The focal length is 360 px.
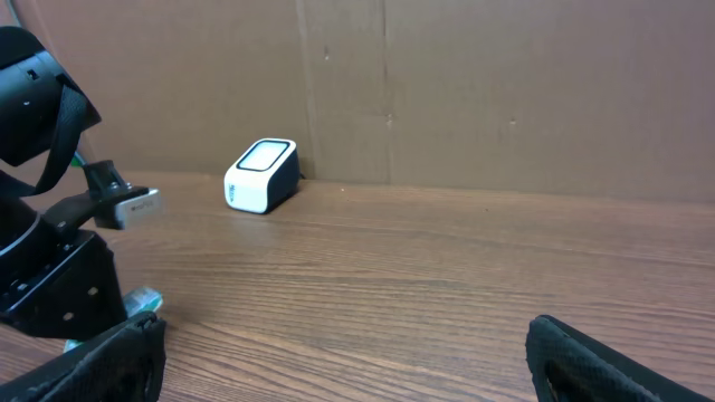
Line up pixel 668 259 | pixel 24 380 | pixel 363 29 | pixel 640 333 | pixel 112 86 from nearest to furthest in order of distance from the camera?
pixel 24 380 < pixel 640 333 < pixel 668 259 < pixel 363 29 < pixel 112 86

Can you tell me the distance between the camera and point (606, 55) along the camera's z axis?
0.479 m

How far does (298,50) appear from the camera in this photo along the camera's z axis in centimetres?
61.1

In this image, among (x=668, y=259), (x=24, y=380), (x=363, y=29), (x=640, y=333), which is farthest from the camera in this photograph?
(x=363, y=29)

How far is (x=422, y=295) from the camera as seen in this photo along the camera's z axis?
0.379m

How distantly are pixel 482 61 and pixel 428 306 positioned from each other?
0.369 metres

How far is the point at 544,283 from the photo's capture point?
38.3cm

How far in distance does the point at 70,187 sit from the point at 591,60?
975mm

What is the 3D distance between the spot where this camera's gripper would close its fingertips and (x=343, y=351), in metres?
0.247

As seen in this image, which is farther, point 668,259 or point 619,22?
point 619,22

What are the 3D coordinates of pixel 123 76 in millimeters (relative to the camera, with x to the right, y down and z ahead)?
(-511, -272, 794)

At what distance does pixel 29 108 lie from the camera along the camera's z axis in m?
0.210

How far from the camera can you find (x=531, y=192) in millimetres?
581

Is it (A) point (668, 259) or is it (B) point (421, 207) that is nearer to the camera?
(A) point (668, 259)

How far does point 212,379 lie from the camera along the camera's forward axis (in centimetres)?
30.4

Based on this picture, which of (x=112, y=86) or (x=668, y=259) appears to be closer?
(x=668, y=259)

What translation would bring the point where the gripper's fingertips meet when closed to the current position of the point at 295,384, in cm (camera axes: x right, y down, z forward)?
(-4.8, 11.6, 19.9)

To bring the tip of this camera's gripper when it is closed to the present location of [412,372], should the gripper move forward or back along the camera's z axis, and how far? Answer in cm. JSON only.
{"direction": "forward", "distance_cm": 20.1}

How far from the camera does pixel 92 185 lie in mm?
297

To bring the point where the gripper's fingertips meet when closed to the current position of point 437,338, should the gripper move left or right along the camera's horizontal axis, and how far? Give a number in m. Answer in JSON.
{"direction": "right", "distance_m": 0.075}

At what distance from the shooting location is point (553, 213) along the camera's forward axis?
1.681 ft

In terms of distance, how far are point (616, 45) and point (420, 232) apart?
355 mm

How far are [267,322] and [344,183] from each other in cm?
35.4

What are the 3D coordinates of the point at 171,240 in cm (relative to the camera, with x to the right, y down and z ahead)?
(-26.7, 6.0, 52.6)

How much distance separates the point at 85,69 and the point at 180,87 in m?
0.291

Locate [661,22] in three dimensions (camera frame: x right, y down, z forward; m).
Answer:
(0.382, -0.220, 0.447)

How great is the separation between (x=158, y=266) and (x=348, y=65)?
1.348 feet
